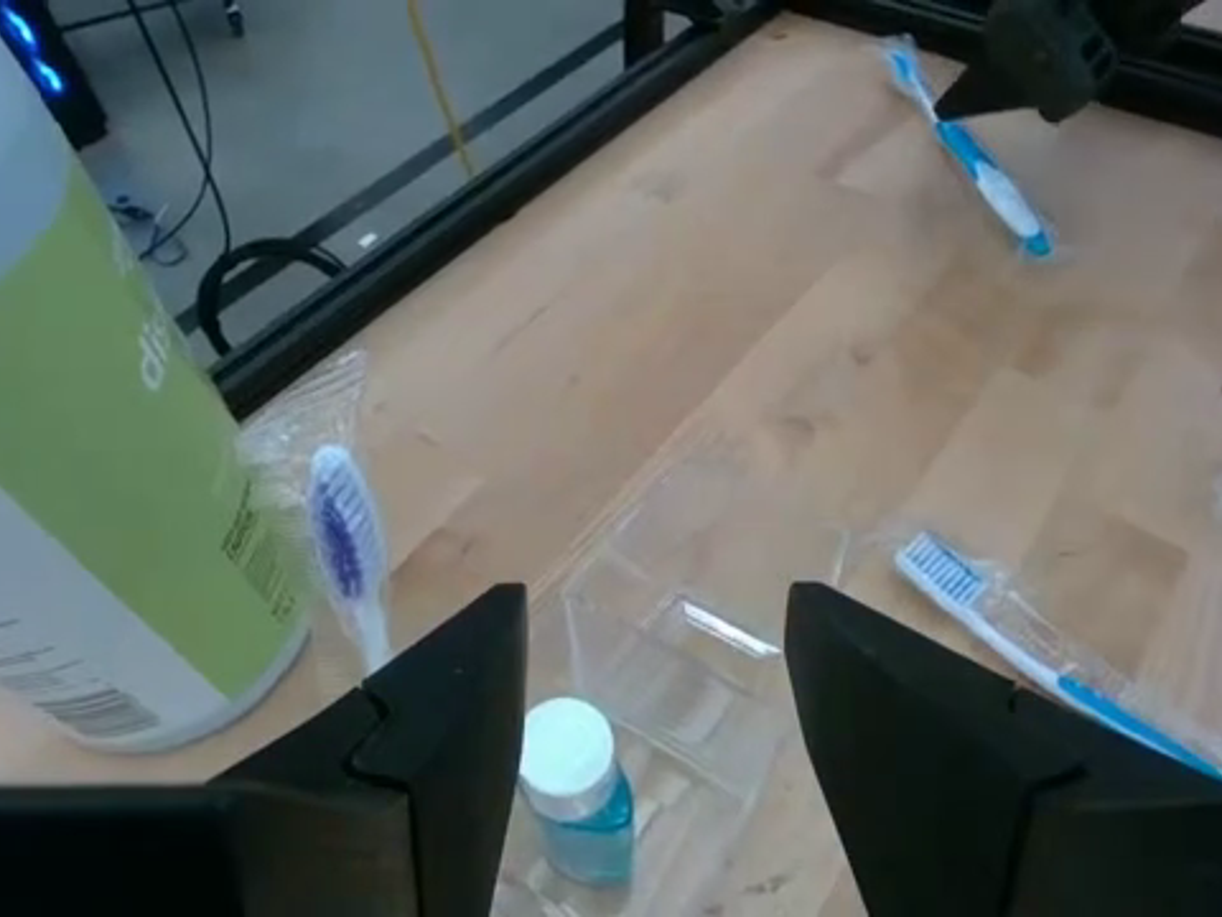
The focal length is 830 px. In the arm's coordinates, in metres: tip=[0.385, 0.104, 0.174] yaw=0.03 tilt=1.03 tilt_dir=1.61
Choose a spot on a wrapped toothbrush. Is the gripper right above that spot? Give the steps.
Wrapped toothbrush: pixel (344, 538)
Going straight down, the gripper lands at: (629, 852)
Error right in the image ≈ -0.055 m
Error up in the image ≈ 0.035 m
Image right, in the arm's axes = (cos(yaw), sin(yaw)) = (cos(0.03), sin(0.03)) = (1.000, 0.030)
Image up, in the arm's axes = (-sin(yaw), cos(yaw)) = (-0.030, 1.000)
Move = error right * image right + error up * image up = -0.055 * (1.000, 0.030) + 0.035 * (-0.030, 1.000) = (-0.056, 0.033) m
Goal = tip + move = (0.385, 0.104) + (-0.056, 0.033) = (0.329, 0.137) m
Length of the move = sqrt((-0.056)^2 + 0.033^2) = 0.065 m
Lined up (within 0.02 m)? 0.065 >= 0.02, so no
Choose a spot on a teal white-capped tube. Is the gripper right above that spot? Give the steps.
Teal white-capped tube: pixel (571, 767)
Going straight down, the gripper lands at: (629, 852)
Error right in the image ≈ -0.014 m
Error up in the image ≈ 0.009 m
Image right, in the arm's axes = (cos(yaw), sin(yaw)) = (cos(0.03), sin(0.03)) = (1.000, 0.030)
Image up, in the arm's axes = (-sin(yaw), cos(yaw)) = (-0.030, 1.000)
Move = error right * image right + error up * image up = -0.014 * (1.000, 0.030) + 0.009 * (-0.030, 1.000) = (-0.014, 0.009) m
Goal = tip + move = (0.385, 0.104) + (-0.014, 0.009) = (0.371, 0.113) m
Length of the move = sqrt((-0.014)^2 + 0.009^2) = 0.017 m
Lined up (within 0.02 m)? 0.017 < 0.02, so yes
